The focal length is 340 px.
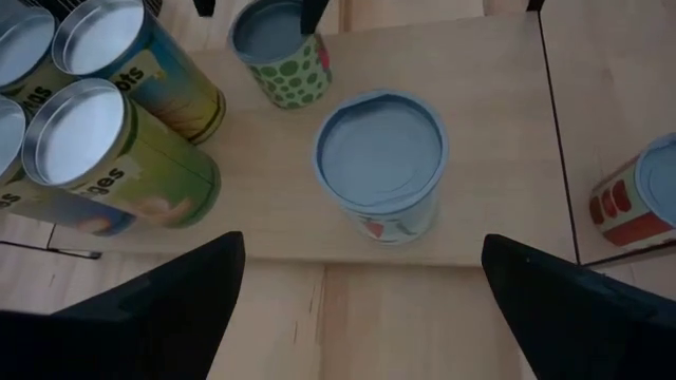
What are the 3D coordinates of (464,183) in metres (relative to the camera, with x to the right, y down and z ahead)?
(0.084, -0.007, 0.231)

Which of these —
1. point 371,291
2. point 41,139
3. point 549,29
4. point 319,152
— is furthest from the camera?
point 549,29

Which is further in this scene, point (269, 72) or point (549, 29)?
point (549, 29)

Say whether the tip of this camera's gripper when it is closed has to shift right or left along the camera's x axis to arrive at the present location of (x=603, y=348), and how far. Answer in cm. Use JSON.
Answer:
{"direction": "right", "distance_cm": 4.1}

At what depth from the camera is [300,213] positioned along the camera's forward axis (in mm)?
251

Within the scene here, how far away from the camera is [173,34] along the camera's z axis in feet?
1.361

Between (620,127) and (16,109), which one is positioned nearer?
(16,109)

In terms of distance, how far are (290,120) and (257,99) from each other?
0.134ft

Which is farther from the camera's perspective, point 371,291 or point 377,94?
point 371,291

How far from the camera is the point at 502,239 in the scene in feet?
0.332

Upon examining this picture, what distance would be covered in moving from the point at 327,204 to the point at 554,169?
0.152m

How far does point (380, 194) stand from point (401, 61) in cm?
16.0

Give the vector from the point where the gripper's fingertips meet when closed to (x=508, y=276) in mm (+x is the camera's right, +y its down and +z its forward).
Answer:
(37, 4, -15)

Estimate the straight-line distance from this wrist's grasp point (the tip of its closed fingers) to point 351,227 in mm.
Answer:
130

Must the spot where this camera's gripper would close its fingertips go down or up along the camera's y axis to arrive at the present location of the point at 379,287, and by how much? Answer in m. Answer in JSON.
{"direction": "down", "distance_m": 0.054}

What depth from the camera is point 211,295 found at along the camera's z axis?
83 millimetres

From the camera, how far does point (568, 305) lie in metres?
0.074

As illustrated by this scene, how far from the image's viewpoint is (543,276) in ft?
0.266

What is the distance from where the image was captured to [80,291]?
321mm

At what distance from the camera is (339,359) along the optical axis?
10.00 inches

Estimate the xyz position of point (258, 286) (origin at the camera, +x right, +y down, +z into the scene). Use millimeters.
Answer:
(-69, 78, 285)

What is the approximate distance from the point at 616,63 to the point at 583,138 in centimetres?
7.6

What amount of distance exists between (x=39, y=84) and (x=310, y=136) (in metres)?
0.185

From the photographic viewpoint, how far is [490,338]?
9.35 inches

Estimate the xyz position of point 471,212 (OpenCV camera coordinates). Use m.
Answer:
(0.086, 0.013, 0.224)

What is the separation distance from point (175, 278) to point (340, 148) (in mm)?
114

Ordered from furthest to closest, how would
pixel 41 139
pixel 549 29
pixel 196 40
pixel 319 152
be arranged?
1. pixel 196 40
2. pixel 549 29
3. pixel 41 139
4. pixel 319 152
